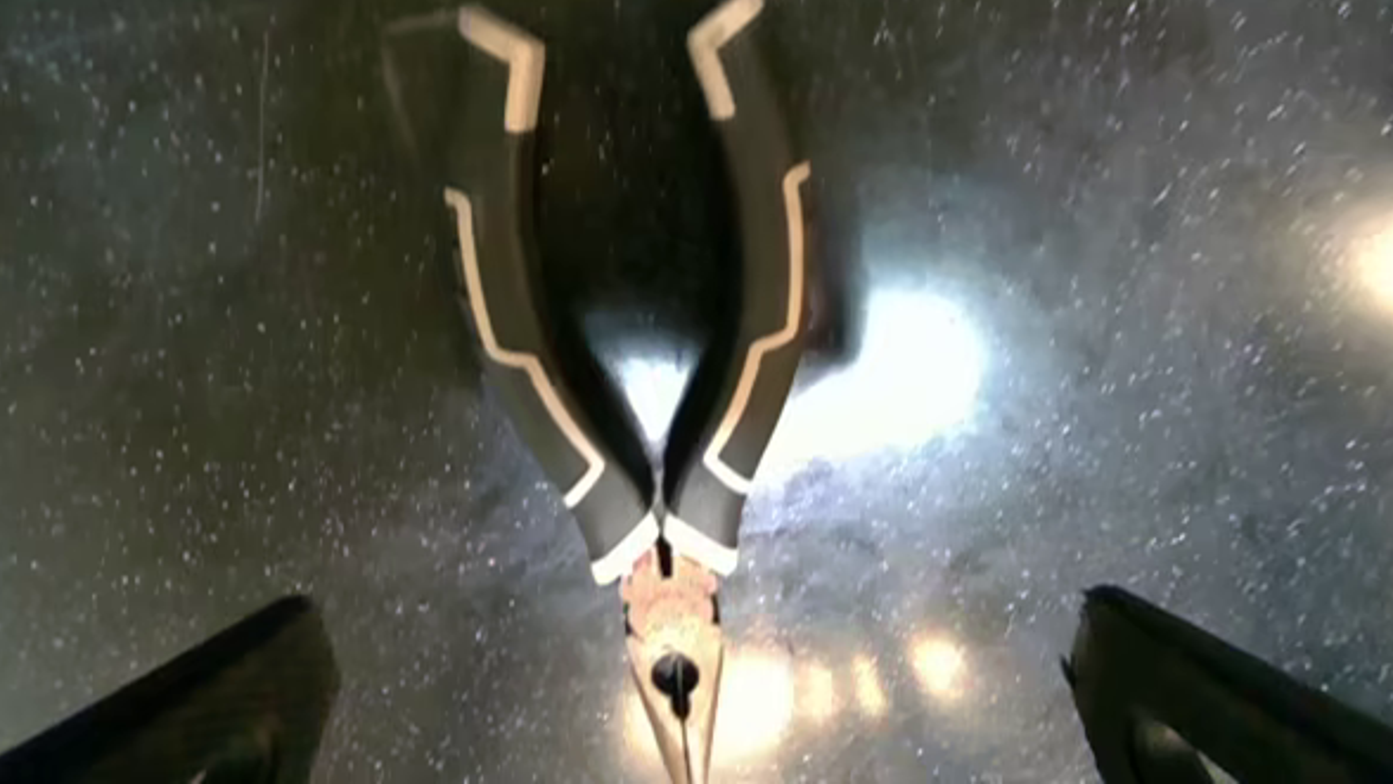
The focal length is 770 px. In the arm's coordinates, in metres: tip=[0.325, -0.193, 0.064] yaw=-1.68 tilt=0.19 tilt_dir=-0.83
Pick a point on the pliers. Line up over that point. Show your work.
Pliers: at (659, 527)
Going straight down, the gripper lands at: (671, 495)
Error right in the image ≈ -0.002 m
Error up in the image ≈ -0.007 m
Image right, in the arm's axes = (cos(yaw), sin(yaw)) = (cos(-1.68), sin(-1.68)) = (-0.109, -0.994)
Image up, in the arm's axes = (-sin(yaw), cos(yaw)) = (0.994, -0.109)
Move = error right * image right + error up * image up = -0.002 * (-0.109, -0.994) + (-0.007) * (0.994, -0.109) = (-0.007, 0.003) m
New position = tip + move = (0.325, -0.193) + (-0.007, 0.003) = (0.318, -0.190) m
Length of the move = sqrt((-0.007)^2 + 0.003^2) = 0.008 m
Lined up before moving (within 0.02 m)? 0.008 < 0.02, so yes
